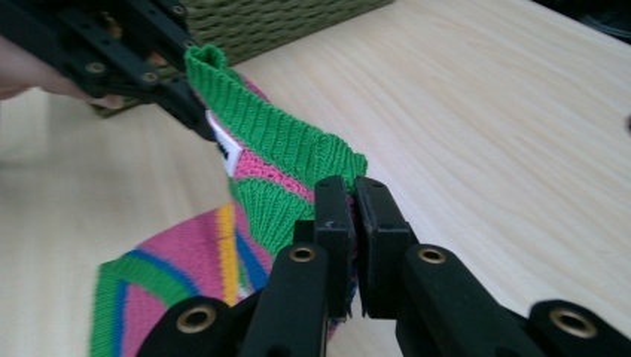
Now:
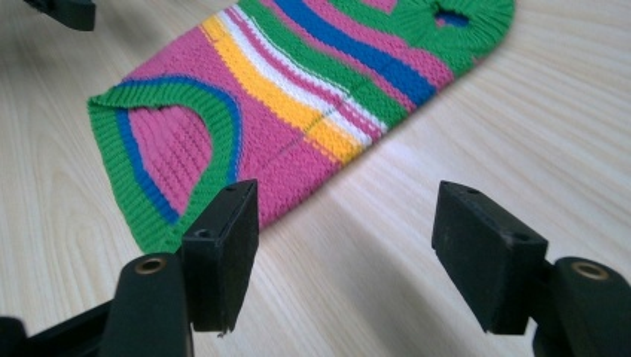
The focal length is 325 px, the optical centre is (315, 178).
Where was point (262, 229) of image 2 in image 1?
out of view
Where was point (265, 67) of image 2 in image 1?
hidden
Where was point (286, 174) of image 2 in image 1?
out of view
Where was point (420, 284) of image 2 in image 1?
out of view
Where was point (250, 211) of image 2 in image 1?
on the gripper
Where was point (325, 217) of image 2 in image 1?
out of view
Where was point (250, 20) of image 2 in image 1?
hidden
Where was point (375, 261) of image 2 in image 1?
out of view
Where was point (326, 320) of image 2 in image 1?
out of view
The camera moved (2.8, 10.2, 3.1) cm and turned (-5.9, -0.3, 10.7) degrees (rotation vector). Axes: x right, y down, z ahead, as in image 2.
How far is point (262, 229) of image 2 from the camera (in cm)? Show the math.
Match in image 1: out of view, so can't triangulate
Depth ≈ 15.8 cm
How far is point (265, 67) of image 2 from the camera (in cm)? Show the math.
Match in image 1: hidden, so can't triangulate
Depth ≈ 20.1 cm
